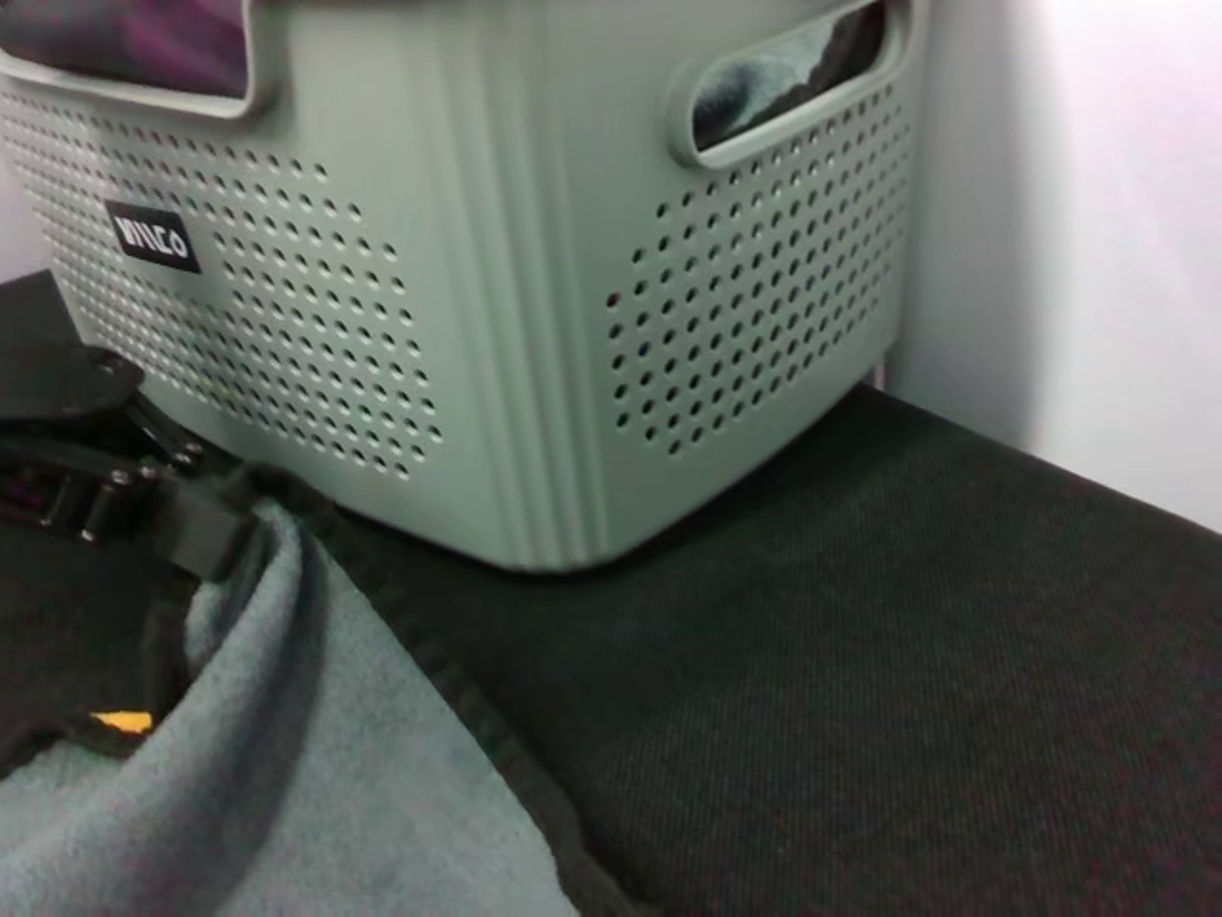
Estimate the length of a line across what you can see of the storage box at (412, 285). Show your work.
Real size ≈ 35.3 cm
Opposite edges: (58, 285), (904, 285)
Size in pixels = 904 − 58 = 846 px
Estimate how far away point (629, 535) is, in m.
0.366
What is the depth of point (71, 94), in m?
0.375
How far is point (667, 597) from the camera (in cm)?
36.2
